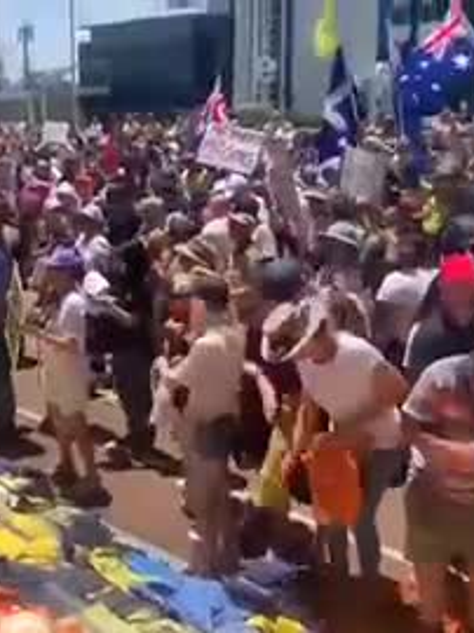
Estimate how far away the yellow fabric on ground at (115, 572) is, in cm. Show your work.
Edges: (92, 550), (138, 588)
Physical size ≈ 20.1 cm
Apparent size = √((138 − 92)² + (588 − 550)²) = 60 px
Focal length ≈ 1830 px
Depth = focal length × physical size / apparent size = 1830 × 20.1 / 60 = 613.0 cm
